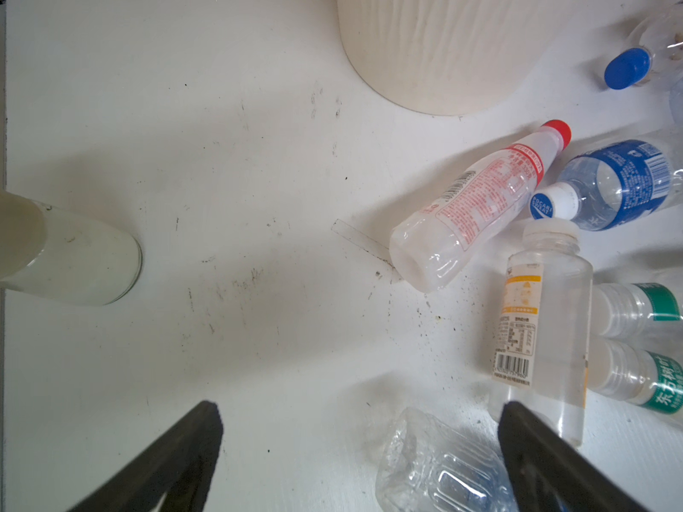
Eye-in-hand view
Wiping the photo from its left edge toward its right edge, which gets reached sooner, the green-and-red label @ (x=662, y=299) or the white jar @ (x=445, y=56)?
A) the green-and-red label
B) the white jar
B) the white jar
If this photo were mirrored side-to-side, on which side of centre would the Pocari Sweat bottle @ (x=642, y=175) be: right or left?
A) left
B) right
A) left
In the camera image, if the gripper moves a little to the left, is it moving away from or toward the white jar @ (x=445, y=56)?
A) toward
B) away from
B) away from
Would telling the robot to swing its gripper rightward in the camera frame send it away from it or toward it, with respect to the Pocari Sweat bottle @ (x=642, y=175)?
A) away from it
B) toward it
B) toward it
